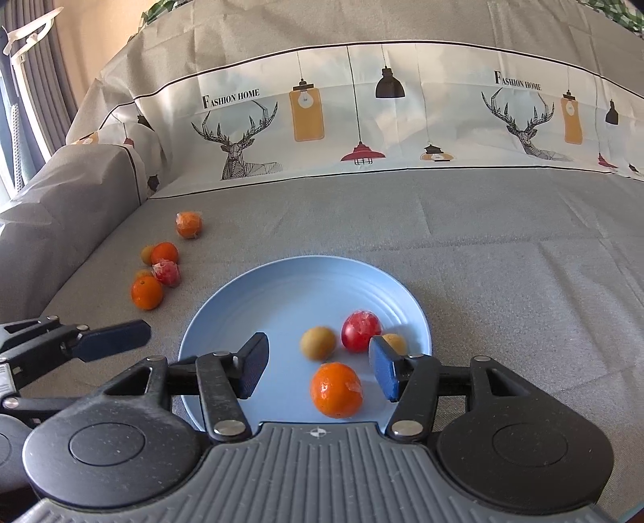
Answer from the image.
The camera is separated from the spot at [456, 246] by 310 millimeters.
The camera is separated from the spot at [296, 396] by 209 millimeters.
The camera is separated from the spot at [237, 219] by 424 millimeters.
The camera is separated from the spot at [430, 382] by 77 millimeters.
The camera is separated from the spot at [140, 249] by 401 millimeters.
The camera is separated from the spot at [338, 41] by 454 millimeters.
